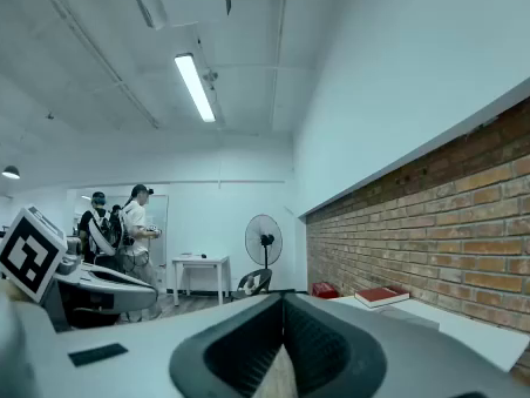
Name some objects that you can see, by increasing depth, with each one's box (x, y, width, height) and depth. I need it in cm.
- red book: [355, 286, 54, 23], 74.7 cm
- fluorescent ceiling light: [175, 54, 41, 68], 147.4 cm
- red box: [312, 282, 27, 17], 159.9 cm
- black chair: [231, 269, 41, 32], 187.3 cm
- small white table: [171, 255, 60, 50], 236.6 cm
- black standing fan: [245, 215, 38, 54], 254.5 cm

